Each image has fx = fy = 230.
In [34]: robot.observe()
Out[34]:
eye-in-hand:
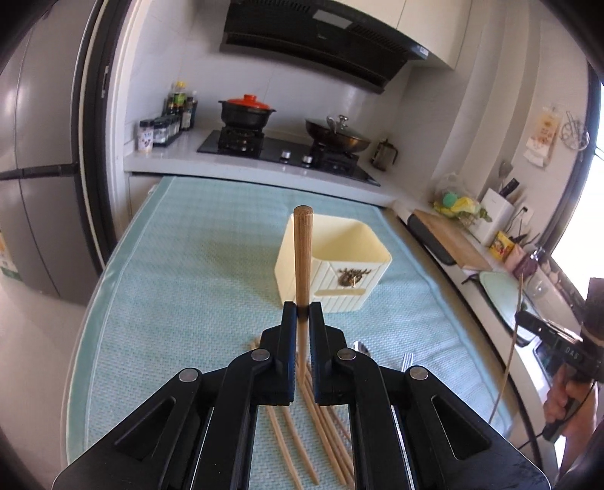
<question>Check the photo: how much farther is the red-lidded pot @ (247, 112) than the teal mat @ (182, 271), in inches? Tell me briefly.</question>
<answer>Estimated 15.6 in.</answer>
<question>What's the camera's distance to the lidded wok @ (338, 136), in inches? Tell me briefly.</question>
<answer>33.6 in, roughly.</answer>
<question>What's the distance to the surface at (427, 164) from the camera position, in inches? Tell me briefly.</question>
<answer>Estimated at 38.0 in.</answer>
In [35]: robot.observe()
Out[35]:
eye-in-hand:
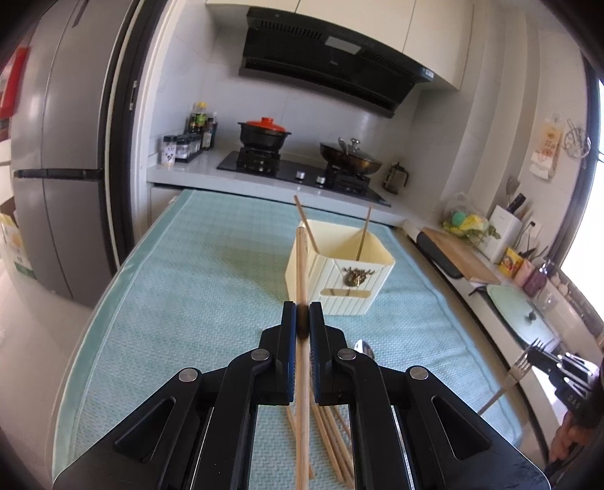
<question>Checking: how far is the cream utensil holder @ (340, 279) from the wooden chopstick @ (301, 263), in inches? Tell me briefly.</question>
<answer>Around 9.1 in.</answer>
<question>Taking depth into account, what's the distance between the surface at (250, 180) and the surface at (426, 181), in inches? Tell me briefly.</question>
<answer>Just about 35.6 in.</answer>
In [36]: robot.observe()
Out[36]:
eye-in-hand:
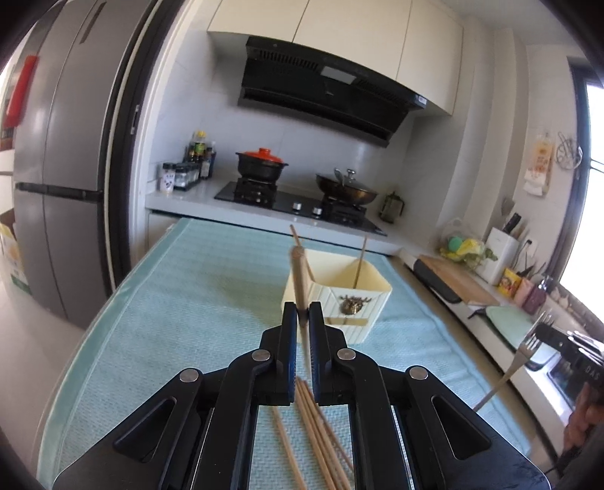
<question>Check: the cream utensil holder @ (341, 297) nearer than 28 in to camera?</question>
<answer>Yes</answer>
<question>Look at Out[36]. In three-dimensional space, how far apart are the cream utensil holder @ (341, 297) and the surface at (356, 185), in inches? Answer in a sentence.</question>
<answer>They're about 30.6 in apart.</answer>
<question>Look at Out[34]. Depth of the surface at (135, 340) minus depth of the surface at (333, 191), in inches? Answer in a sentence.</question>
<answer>My estimate is -21.8 in.</answer>
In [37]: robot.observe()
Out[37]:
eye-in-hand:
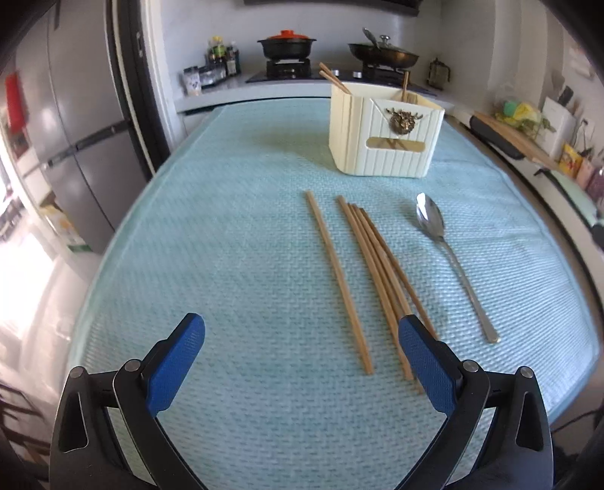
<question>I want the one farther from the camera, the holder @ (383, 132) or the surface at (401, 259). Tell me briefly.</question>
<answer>the holder @ (383, 132)</answer>
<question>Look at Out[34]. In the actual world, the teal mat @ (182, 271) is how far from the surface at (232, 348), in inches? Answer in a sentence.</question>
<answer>I get 6.7 in.</answer>
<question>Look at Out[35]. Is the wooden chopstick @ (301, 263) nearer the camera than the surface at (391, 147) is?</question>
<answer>Yes</answer>
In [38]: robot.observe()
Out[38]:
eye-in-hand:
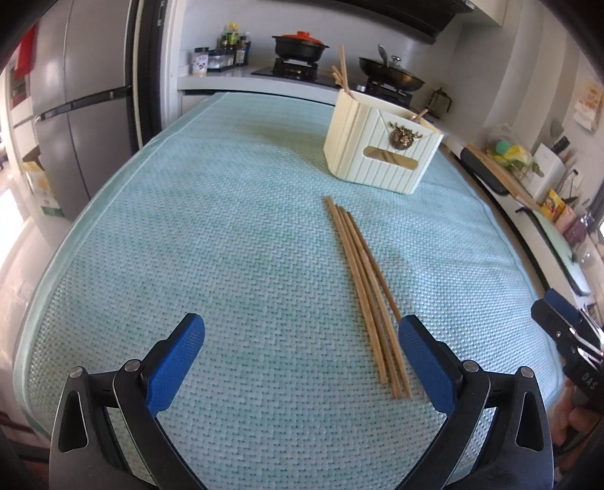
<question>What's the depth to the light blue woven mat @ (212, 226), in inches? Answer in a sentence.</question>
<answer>The depth is 9.1 in.</answer>
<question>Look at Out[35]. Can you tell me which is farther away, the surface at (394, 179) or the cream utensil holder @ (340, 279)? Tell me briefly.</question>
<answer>Looks like the surface at (394, 179).</answer>
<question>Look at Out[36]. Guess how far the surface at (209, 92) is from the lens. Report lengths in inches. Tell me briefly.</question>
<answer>Around 39.8 in.</answer>
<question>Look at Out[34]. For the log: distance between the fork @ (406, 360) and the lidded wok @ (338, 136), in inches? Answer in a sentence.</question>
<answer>It's about 32.5 in.</answer>
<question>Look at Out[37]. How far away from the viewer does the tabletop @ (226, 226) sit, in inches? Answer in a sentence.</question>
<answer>It's about 10.5 in away.</answer>
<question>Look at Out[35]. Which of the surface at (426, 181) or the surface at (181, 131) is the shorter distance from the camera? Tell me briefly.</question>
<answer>the surface at (181, 131)</answer>
